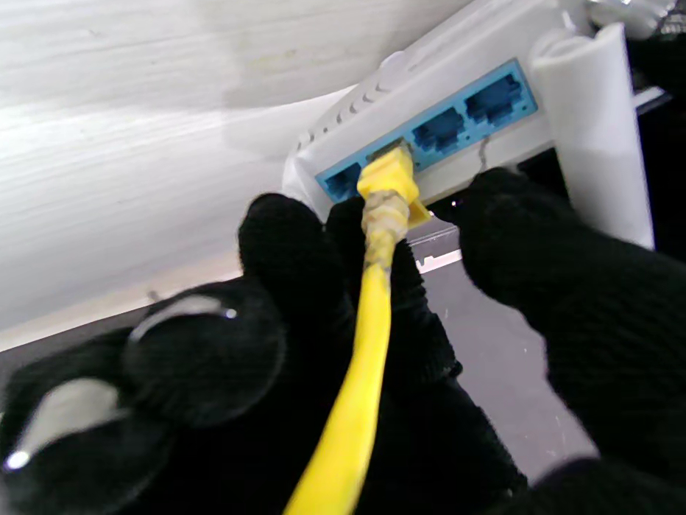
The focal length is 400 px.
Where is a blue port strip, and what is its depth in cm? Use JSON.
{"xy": [492, 103], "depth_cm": 11.4}
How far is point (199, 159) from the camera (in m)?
0.207
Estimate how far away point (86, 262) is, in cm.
26.0
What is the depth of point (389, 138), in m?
0.130
